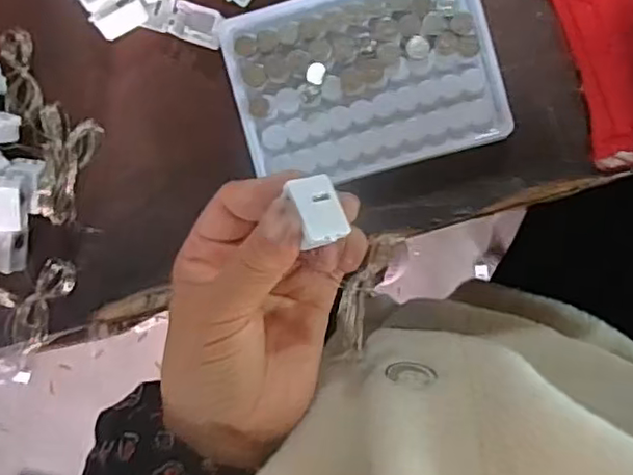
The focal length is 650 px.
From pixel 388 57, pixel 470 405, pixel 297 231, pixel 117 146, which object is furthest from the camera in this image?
pixel 117 146

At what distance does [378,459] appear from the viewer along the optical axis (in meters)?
0.240

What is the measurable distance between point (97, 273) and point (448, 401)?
20.5cm

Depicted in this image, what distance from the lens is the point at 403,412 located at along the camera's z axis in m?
0.269

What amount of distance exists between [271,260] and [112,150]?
15.1 centimetres

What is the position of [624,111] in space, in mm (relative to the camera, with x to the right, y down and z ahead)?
(156, -64, 321)

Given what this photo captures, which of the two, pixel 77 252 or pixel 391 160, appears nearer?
pixel 391 160

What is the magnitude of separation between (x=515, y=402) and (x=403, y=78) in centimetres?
16.2

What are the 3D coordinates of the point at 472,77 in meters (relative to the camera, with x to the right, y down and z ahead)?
(0.078, -0.080, 0.320)

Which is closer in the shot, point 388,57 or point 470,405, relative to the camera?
point 470,405

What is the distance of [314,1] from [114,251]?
0.172 m

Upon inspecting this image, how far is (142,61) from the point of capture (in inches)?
13.88

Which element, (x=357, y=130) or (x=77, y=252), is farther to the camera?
(x=77, y=252)

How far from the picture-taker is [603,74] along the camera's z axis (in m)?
0.321

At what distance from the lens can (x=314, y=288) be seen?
0.304m

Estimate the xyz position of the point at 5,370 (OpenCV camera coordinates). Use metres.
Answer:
(-0.491, 0.210, 1.067)

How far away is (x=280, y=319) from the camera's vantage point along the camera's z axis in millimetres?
301

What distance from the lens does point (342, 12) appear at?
0.323 meters

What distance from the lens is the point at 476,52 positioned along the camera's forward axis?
1.043 feet

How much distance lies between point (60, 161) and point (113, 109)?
4.0cm

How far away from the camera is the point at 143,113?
0.355 metres

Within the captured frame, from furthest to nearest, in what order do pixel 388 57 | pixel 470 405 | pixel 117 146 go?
pixel 117 146, pixel 388 57, pixel 470 405

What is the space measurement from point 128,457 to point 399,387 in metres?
0.119
